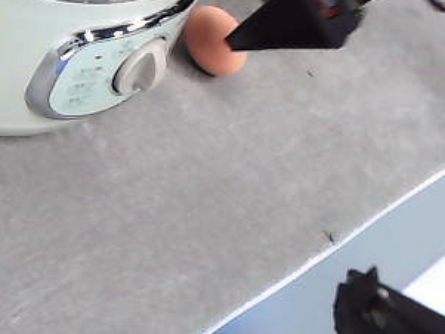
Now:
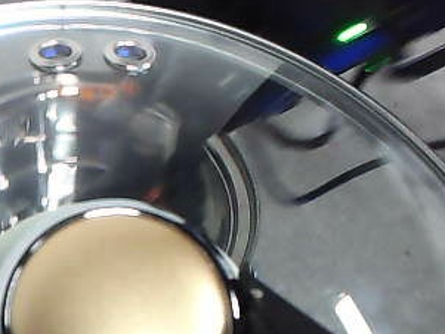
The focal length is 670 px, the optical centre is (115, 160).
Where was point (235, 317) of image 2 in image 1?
moved
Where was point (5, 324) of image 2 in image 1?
moved
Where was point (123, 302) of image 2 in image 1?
out of view
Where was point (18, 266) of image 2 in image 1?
moved
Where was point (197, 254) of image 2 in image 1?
moved
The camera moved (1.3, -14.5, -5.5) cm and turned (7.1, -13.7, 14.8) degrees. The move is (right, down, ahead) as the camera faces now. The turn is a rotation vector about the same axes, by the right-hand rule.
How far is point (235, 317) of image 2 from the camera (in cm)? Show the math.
Same point in image 1: it moved, so can't triangulate
Estimated depth ≈ 11.5 cm
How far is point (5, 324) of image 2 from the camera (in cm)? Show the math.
Same point in image 1: it moved, so can't triangulate
Estimated depth ≈ 10.8 cm
